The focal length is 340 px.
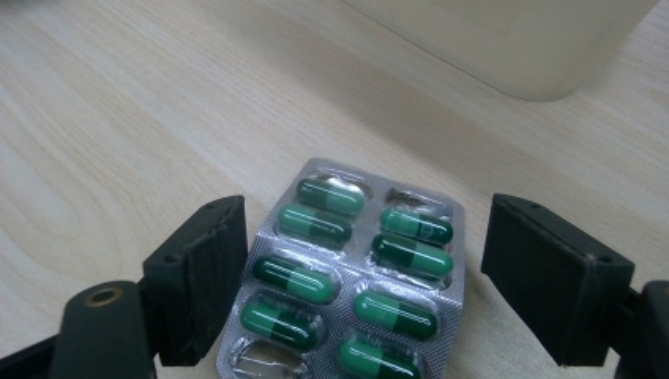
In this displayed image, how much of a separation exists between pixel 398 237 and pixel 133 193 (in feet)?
0.307

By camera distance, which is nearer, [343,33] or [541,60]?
[541,60]

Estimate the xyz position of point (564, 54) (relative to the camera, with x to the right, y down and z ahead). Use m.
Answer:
(0.083, -0.048, 0.122)

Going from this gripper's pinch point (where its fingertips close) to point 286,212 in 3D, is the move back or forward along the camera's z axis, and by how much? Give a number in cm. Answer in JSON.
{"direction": "back", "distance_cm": 2.1}

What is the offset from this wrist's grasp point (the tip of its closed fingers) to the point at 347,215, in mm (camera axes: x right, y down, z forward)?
(-5, 1, -15)

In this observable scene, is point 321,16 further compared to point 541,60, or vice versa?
point 321,16

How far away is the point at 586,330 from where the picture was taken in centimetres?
6.3

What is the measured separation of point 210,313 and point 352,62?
0.122 m

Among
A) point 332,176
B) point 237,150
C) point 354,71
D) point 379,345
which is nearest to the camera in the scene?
point 379,345

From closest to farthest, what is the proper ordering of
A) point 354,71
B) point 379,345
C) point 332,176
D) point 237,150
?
point 379,345 → point 332,176 → point 237,150 → point 354,71

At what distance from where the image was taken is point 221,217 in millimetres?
75

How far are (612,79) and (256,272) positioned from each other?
17.2 centimetres

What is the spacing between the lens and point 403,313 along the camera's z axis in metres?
0.081

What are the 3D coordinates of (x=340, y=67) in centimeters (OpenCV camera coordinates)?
(0.3, -5.4, 15.1)

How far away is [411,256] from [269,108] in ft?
0.284

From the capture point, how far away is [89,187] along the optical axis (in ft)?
0.398

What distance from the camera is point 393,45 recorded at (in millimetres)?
159

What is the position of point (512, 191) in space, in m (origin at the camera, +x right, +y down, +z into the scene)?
(0.064, 0.001, 0.124)

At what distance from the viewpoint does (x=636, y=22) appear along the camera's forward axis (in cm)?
11.9

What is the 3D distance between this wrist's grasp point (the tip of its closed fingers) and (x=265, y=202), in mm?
33

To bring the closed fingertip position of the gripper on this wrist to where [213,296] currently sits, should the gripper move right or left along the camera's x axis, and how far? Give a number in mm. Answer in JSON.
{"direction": "left", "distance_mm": 33}

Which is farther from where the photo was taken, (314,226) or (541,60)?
(541,60)

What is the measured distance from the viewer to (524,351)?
9.9 centimetres

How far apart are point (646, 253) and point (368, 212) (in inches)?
3.80

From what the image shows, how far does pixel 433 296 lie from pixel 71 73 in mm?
170

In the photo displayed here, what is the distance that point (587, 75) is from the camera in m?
0.138

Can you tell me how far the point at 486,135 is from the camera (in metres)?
0.136
